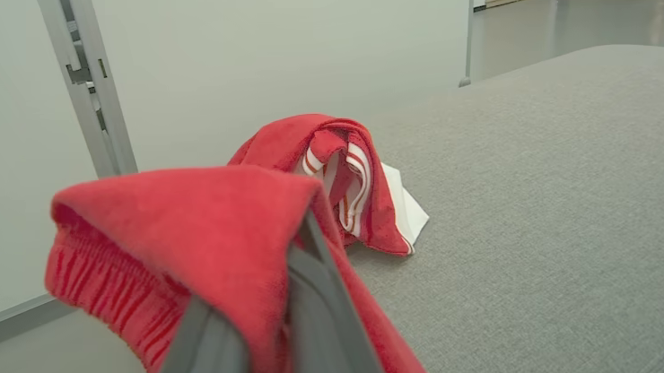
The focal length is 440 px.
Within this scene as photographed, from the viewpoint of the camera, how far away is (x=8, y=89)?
650 mm

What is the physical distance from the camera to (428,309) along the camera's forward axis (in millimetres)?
351

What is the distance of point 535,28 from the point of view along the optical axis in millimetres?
2897

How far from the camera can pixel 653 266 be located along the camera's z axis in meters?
0.401

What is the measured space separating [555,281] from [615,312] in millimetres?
42

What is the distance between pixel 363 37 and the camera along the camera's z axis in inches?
41.15

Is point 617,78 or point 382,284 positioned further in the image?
point 617,78

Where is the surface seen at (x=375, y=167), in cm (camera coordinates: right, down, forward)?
(3.5, -1.6, 37.6)

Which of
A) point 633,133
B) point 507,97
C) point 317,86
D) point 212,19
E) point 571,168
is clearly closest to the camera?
point 571,168

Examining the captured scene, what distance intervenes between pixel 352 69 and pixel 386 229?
74.6 cm

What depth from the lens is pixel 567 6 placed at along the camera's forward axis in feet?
10.980

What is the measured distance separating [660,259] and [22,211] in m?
0.890

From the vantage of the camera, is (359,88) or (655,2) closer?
(359,88)

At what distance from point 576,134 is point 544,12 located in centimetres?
309.6

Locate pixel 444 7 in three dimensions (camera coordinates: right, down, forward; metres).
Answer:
(0.286, -0.461, 1.166)

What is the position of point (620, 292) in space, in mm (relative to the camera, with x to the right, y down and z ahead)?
(217, 80, 378)

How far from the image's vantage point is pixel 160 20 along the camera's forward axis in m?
0.756

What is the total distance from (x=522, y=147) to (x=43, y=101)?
2.440 ft

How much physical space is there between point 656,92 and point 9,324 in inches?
47.20

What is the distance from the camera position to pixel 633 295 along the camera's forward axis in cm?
37.8

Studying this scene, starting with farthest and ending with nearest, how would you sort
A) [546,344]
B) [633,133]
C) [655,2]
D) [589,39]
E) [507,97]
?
[655,2] > [589,39] > [507,97] > [633,133] > [546,344]

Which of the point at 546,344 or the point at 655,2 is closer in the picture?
the point at 546,344

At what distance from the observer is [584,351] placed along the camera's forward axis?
1.103 feet
